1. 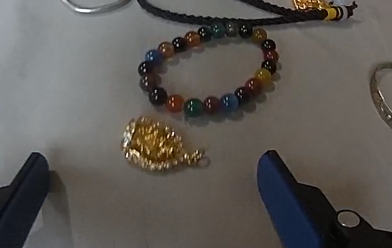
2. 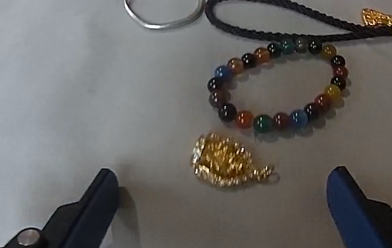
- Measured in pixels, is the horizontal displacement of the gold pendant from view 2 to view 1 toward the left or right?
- left
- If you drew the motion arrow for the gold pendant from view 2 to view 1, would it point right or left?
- left
